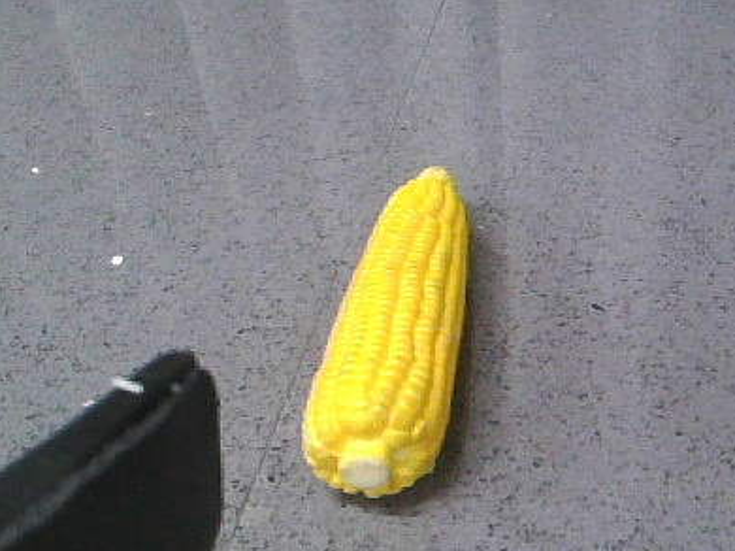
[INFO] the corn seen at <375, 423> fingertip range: 20.0 cm.
